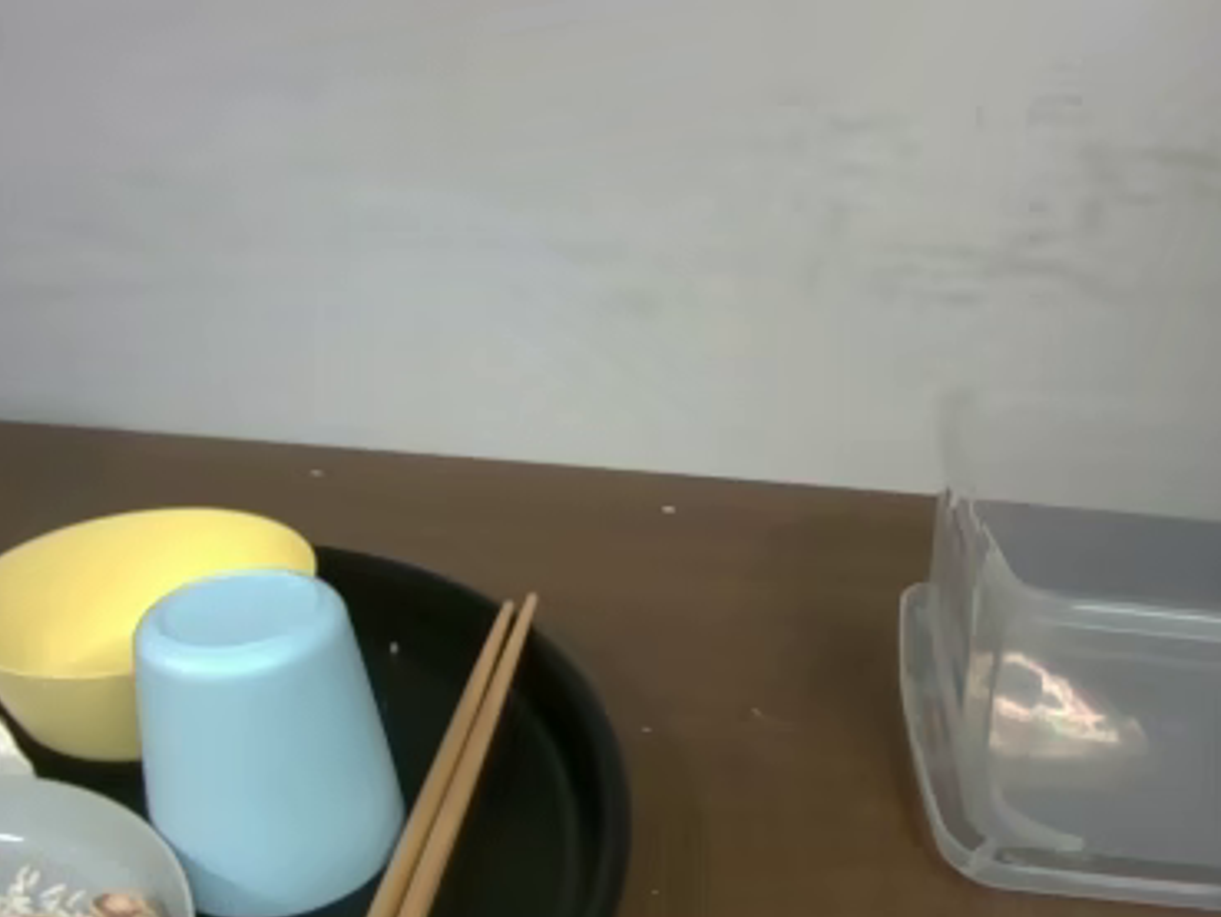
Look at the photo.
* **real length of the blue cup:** 4 inches
